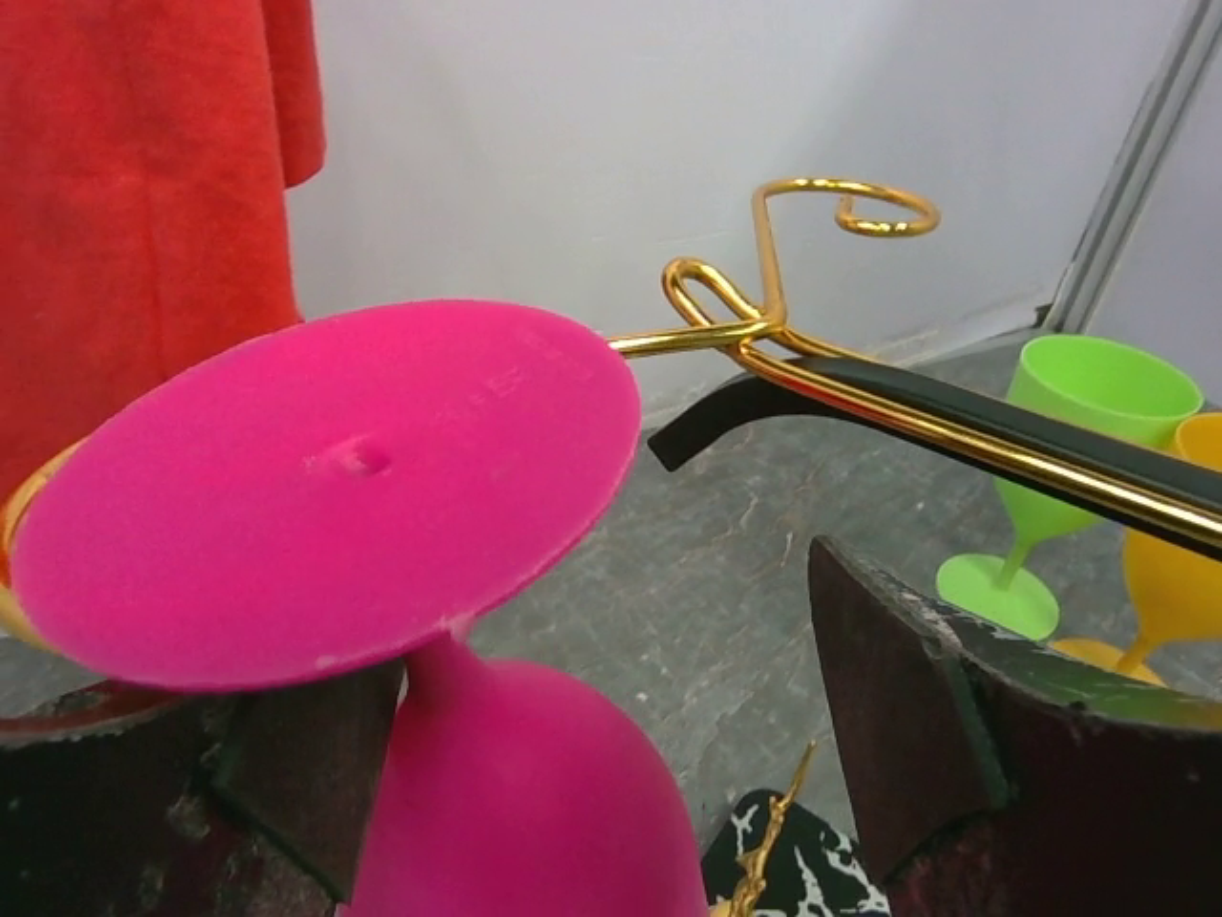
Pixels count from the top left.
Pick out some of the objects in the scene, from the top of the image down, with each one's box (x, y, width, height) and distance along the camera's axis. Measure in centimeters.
- red towel: [0, 0, 323, 502]; 18.2 cm
- green plastic goblet: [938, 334, 265, 306]; 40.4 cm
- yellow plastic goblet: [1054, 413, 168, 271]; 34.1 cm
- black and white object: [703, 789, 187, 128]; 31.5 cm

